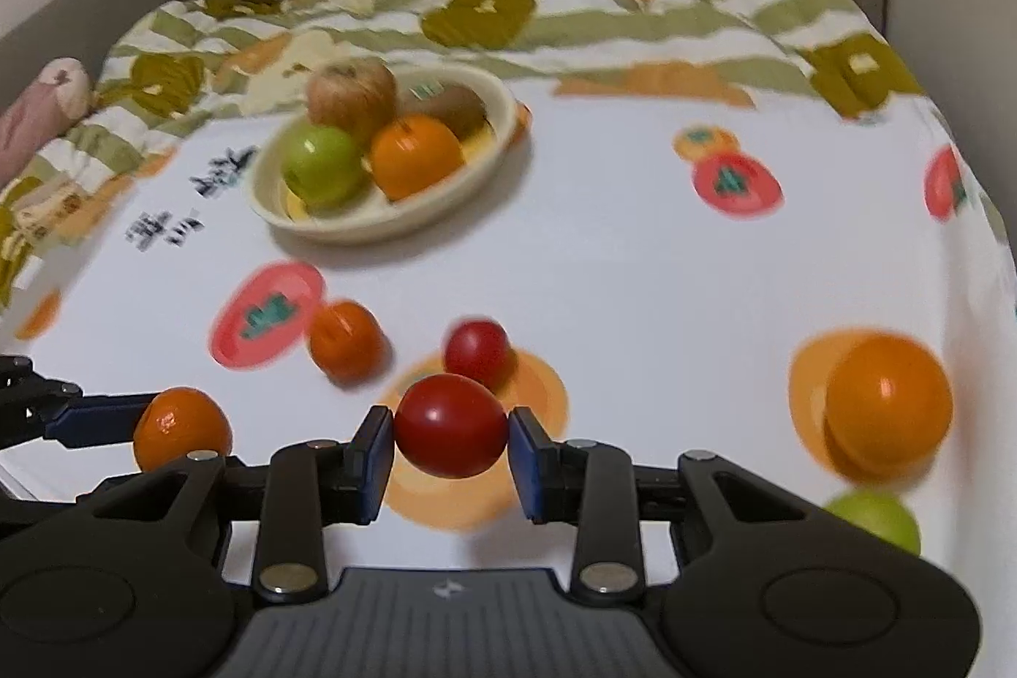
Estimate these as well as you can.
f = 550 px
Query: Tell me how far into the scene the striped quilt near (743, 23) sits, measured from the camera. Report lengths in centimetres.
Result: 69.1 cm or so.
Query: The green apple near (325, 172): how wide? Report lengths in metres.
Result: That'd be about 0.055 m.
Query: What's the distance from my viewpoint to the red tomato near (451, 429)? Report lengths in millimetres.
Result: That's 139 mm.
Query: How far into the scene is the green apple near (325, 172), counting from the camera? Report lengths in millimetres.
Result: It's 341 mm away.
